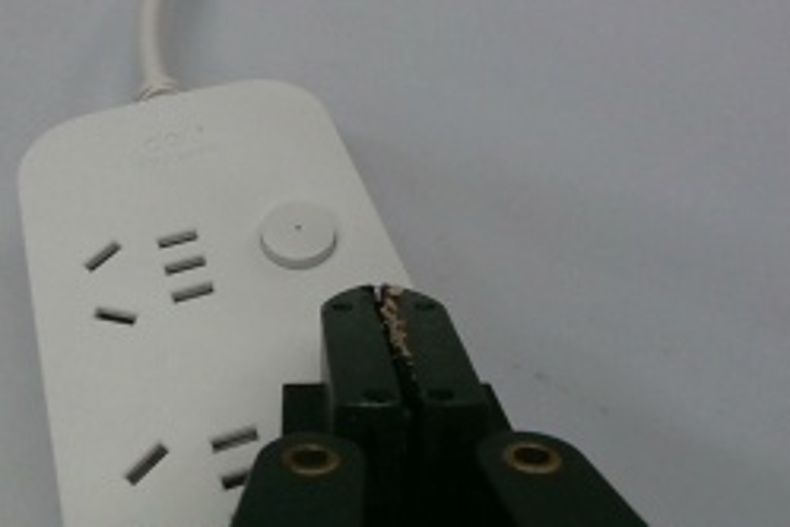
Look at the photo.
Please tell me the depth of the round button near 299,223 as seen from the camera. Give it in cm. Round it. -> 13 cm.
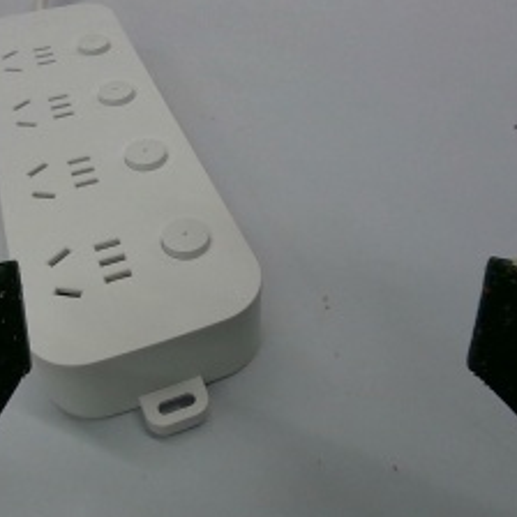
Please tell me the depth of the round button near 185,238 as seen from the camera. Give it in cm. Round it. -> 15 cm.
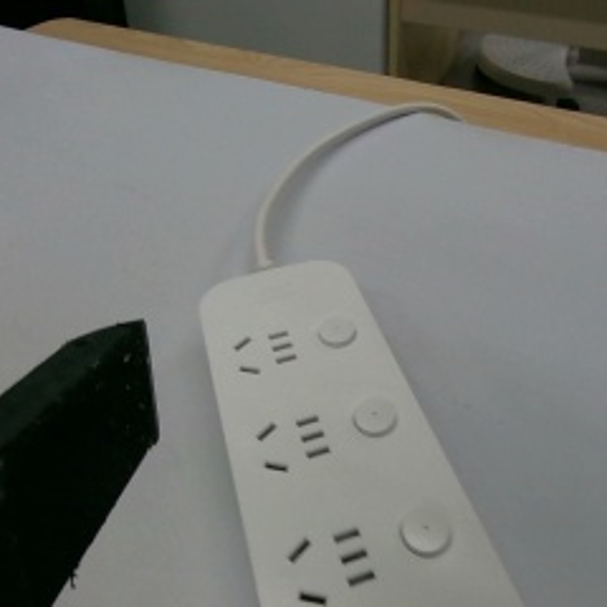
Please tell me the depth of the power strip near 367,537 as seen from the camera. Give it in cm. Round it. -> 16 cm.
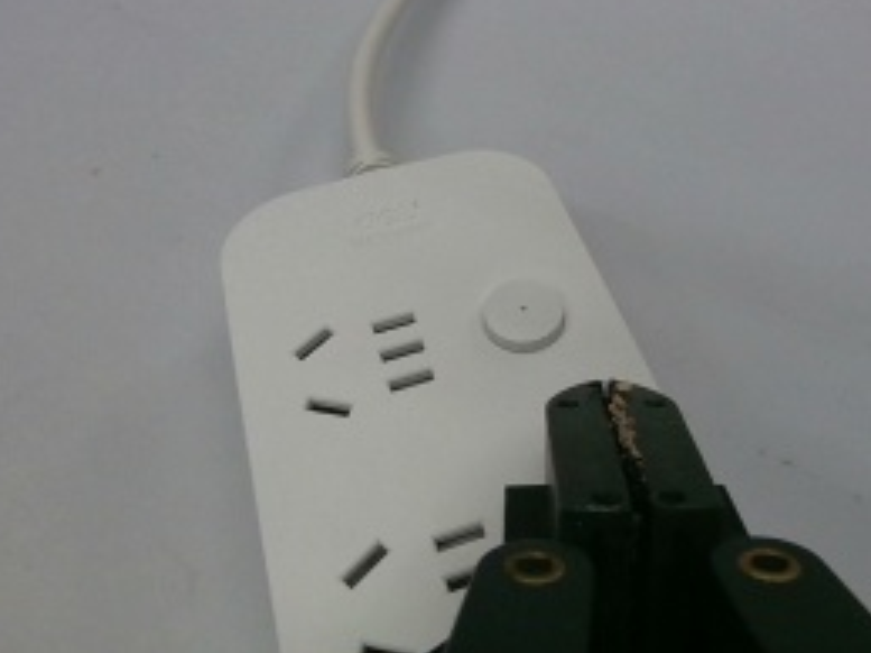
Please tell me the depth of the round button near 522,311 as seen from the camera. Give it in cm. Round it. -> 13 cm.
